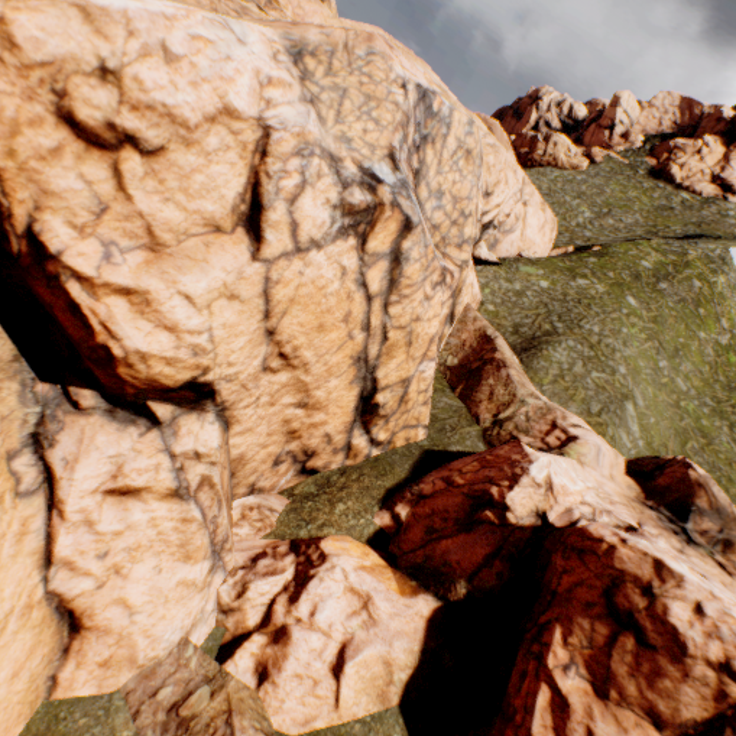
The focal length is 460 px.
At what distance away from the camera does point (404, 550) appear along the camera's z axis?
55.7 feet

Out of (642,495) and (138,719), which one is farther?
(642,495)

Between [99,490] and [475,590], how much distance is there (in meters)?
11.6

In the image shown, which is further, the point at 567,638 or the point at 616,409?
the point at 616,409

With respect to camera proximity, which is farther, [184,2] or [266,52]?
[184,2]

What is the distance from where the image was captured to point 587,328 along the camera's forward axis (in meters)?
31.1

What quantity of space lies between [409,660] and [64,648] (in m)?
9.36

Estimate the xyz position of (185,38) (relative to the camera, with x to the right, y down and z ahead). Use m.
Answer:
(-4.01, -7.25, 10.71)

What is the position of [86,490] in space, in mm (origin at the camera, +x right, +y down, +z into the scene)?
(-7360, 3244, 12193)

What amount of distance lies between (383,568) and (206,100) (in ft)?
49.2

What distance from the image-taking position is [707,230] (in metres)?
56.0

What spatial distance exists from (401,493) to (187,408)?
31.0 ft

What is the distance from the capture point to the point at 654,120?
7748 cm

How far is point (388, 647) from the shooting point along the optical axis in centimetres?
1366

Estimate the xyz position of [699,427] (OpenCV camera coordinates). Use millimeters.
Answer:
(21668, 3925, 29444)

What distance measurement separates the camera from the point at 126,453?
12617 millimetres

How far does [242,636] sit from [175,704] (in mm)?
2318

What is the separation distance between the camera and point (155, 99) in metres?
10.6

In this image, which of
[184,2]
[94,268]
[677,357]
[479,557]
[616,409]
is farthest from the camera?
[677,357]

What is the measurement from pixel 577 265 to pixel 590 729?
3564cm

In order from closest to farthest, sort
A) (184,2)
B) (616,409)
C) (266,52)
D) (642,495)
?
(266,52)
(184,2)
(642,495)
(616,409)

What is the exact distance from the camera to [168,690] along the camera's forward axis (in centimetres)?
1183

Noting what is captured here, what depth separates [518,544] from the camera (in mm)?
15817
